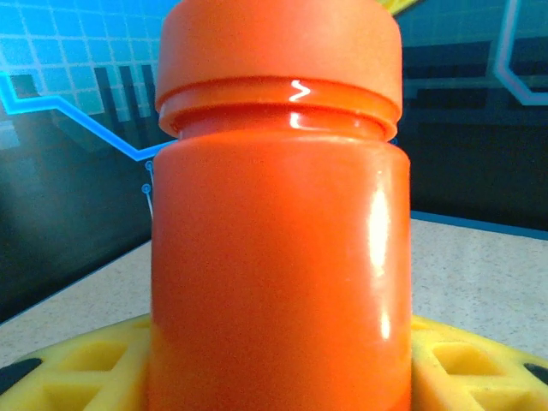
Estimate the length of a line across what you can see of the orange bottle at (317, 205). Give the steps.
Actual size ≈ 4.5 cm
Edges: (154, 205), (408, 205)
Size in the image = 408 - 154 = 254 px
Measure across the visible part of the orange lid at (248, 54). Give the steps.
Actual size ≈ 4.4 cm
Edges: (160, 52), (401, 58)
Size in the image = √((401 - 160)² + (58 - 52)²) = 241 px
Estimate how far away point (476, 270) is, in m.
0.458
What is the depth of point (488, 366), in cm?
6.1
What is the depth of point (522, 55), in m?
0.493
